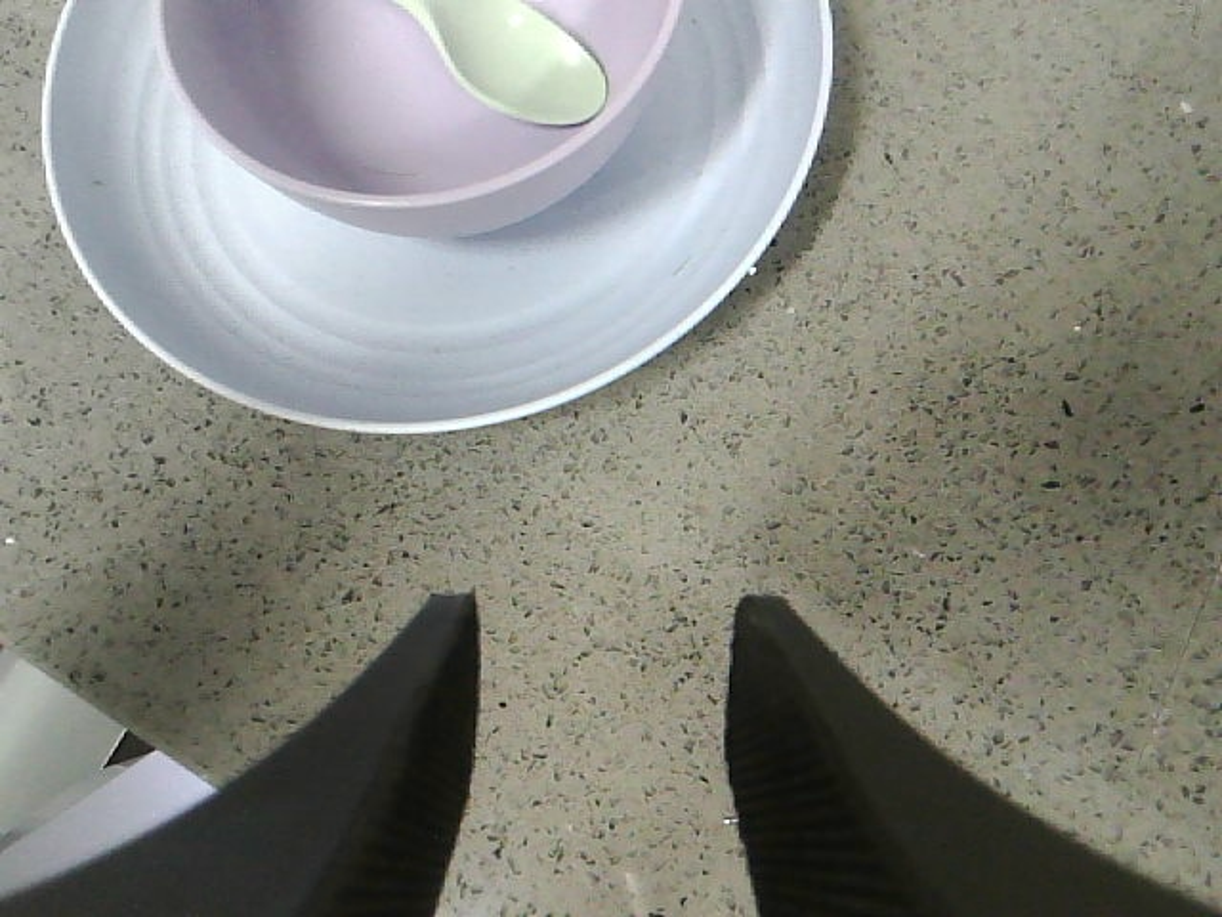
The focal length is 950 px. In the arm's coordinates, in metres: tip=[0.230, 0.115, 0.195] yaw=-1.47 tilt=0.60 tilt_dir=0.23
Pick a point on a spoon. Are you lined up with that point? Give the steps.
Spoon: pixel (506, 52)
Going straight down, the gripper lands at: (643, 661)
Error right in the picture ≈ -0.039 m
Error up in the picture ≈ 0.170 m
Picture right, in the arm's axes = (cos(yaw), sin(yaw)) = (cos(-1.47), sin(-1.47)) = (0.101, -0.995)
Picture up, in the arm's axes = (-sin(yaw), cos(yaw)) = (0.995, 0.101)
Move = error right · picture right + error up · picture up = -0.039 · (0.101, -0.995) + 0.170 · (0.995, 0.101) = (0.165, 0.056) m
New position = tip + move = (0.230, 0.115) + (0.165, 0.056) = (0.395, 0.171) m
Length of the move = √(0.165² + 0.056²) = 0.174 m
Lined up (within 0.02 m)? 0.174 ≥ 0.02, so no
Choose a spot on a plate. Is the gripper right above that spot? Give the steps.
Plate: pixel (316, 319)
Going straight down, the gripper lands at: (643, 661)
Error right in the picture ≈ -0.090 m
Error up in the picture ≈ 0.091 m
Picture right, in the arm's axes = (cos(yaw), sin(yaw)) = (cos(-1.47), sin(-1.47)) = (0.101, -0.995)
Picture up, in the arm's axes = (-sin(yaw), cos(yaw)) = (0.995, 0.101)
Move = error right · picture right + error up · picture up = -0.090 · (0.101, -0.995) + 0.091 · (0.995, 0.101) = (0.081, 0.099) m
New position = tip + move = (0.230, 0.115) + (0.081, 0.099) = (0.311, 0.214) m
Length of the move = √(0.081² + 0.099²) = 0.128 m
Lined up (within 0.02 m)? 0.128 ≥ 0.02, so no
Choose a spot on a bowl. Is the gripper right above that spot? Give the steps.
Bowl: pixel (329, 96)
Going straight down, the gripper lands at: (643, 661)
Error right in the picture ≈ -0.092 m
Error up in the picture ≈ 0.160 m
Picture right, in the arm's axes = (cos(yaw), sin(yaw)) = (cos(-1.47), sin(-1.47)) = (0.101, -0.995)
Picture up, in the arm's axes = (-sin(yaw), cos(yaw)) = (0.995, 0.101)
Move = error right · picture right + error up · picture up = -0.092 · (0.101, -0.995) + 0.160 · (0.995, 0.101) = (0.150, 0.108) m
New position = tip + move = (0.230, 0.115) + (0.150, 0.108) = (0.380, 0.223) m
Length of the move = √(0.150² + 0.108²) = 0.185 m
Lined up (within 0.02 m)? 0.185 ≥ 0.02, so no
